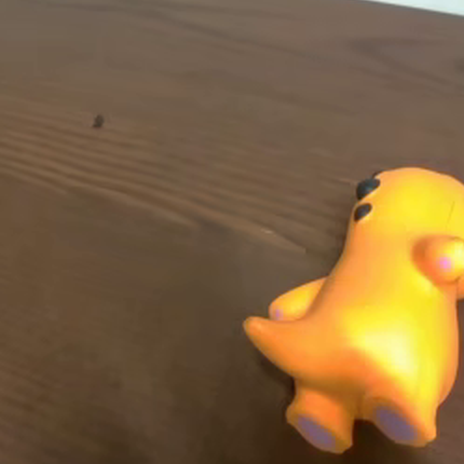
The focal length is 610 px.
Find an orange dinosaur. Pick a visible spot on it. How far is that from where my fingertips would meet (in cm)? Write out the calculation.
Where the fingertips would meet: pixel (186, 379), depth ≈ 9.5 cm
Orange dinosaur: pixel (382, 302), depth ≈ 21.9 cm
Ahead = object depth - fingertip depth = 21.9 - 9.5 = 12.4 cm
Right of the fingertips ≈ 7.0 cm
Down from the fingertips ≈ 1.6 cm
Distance = √(ahead² + right² + down²) = √(12.4² + 7.0² + 1.6²) = 14.3 cm
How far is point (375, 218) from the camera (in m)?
0.263
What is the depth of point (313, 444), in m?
0.234
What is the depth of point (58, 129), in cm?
40.2
